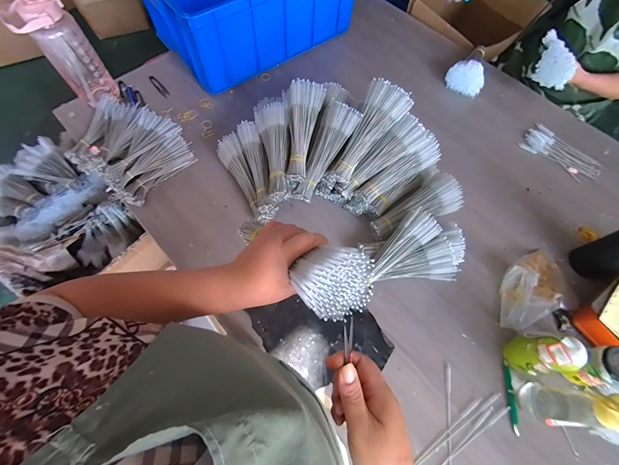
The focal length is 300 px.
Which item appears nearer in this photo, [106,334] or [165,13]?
[106,334]

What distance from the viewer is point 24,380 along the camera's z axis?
19.3 cm

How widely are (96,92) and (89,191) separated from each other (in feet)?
1.22

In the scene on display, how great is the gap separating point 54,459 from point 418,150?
0.76m

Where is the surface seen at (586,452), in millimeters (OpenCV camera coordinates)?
(535, 424, 583)

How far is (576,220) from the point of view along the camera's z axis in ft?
2.61

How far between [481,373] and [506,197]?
479 mm

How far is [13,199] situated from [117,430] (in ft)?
4.20

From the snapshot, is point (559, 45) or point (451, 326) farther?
point (559, 45)

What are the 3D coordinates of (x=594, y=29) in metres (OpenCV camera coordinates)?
(0.872, -0.621, 0.916)

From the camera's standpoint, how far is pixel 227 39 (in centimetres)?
84.6

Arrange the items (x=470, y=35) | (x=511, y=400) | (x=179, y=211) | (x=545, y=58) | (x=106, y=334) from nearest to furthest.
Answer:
1. (x=106, y=334)
2. (x=511, y=400)
3. (x=179, y=211)
4. (x=545, y=58)
5. (x=470, y=35)

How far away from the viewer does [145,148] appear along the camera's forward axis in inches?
30.16

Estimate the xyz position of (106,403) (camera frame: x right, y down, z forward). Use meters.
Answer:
(-0.131, 0.110, 0.196)

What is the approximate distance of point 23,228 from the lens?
1.06 metres

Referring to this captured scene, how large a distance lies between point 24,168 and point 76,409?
126.7 centimetres

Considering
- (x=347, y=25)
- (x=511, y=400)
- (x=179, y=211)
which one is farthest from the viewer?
(x=347, y=25)

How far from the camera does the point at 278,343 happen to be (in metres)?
0.65

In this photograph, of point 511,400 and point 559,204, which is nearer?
point 511,400

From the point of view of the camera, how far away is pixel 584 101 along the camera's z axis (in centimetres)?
103.8

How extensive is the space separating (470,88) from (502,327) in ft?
2.43

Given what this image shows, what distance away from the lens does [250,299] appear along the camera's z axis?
0.35m

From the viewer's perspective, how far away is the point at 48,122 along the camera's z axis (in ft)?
5.75
